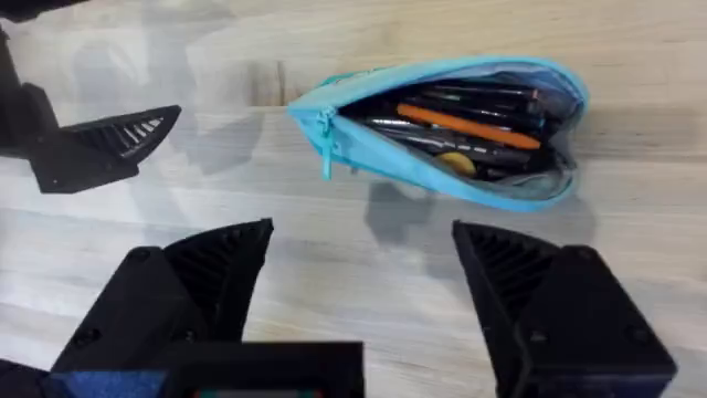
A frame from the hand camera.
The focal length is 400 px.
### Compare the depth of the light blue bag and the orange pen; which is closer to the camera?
The light blue bag.

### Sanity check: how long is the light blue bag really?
21.5 centimeters.

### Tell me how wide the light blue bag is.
8.6 centimeters.

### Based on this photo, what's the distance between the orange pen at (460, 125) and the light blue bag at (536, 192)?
8.1 centimeters.

